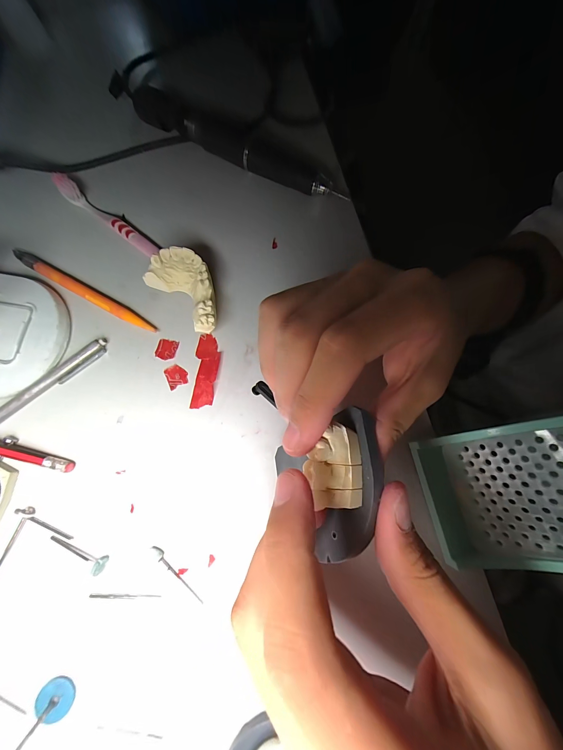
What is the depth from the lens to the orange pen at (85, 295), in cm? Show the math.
Edge pixels: (13, 252), (157, 331)
True size across the view ≈ 12.9 cm
Apparent size = √((157 - 13)² + (331 - 252)²) = 164 px
Focal length ≈ 290 px
Distance from the camera = focal length · true size / apparent size = 290 · 12.9 / 164 = 22.8 cm
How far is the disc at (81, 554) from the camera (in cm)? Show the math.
Edge pixels: (50, 539), (108, 560)
True size across the view ≈ 3.8 cm
Apparent size = √((108 - 50)² + (560 - 539)²) = 62 px
Distance from the camera = focal length · true size / apparent size = 290 · 3.8 / 62 = 17.8 cm
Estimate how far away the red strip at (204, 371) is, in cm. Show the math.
Edge pixels: (210, 334), (202, 407)
True size across the view ≈ 5.4 cm
Apparent size = √((210 - 202)² + (407 - 334)²) = 73 px
Distance from the camera = focal length · true size / apparent size = 290 · 5.4 / 73 = 21.5 cm
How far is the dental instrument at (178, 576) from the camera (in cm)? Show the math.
Edge pixels: (155, 545), (201, 603)
True size across the view ≈ 4.6 cm
Apparent size = √((201 - 155)² + (603 - 545)²) = 74 px
Distance from the camera = focal length · true size / apparent size = 290 · 4.6 / 74 = 18.0 cm
